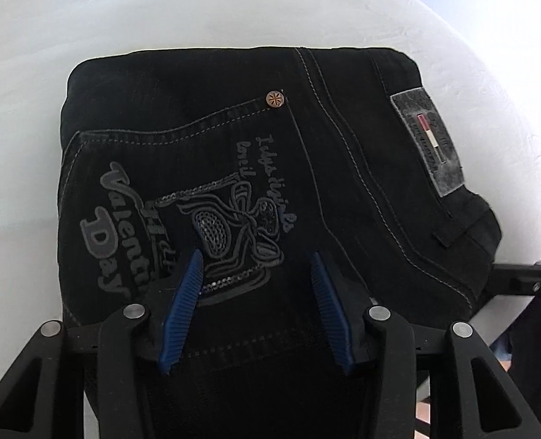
estimated depth of the point at (x=87, y=91): 5.2 inches
depth reading for the point at (x=312, y=318): 4.7 inches
farther object (the point at (x=371, y=194) | the point at (x=86, y=154)): The point at (x=371, y=194)
viewer distance to the point at (x=107, y=98): 5.1 inches
the point at (x=81, y=120) z-depth: 4.8 inches
viewer distance to the point at (x=275, y=220): 5.1 inches
Euclidean distance the point at (x=86, y=154) to the point at (x=107, y=98): 1.5 inches
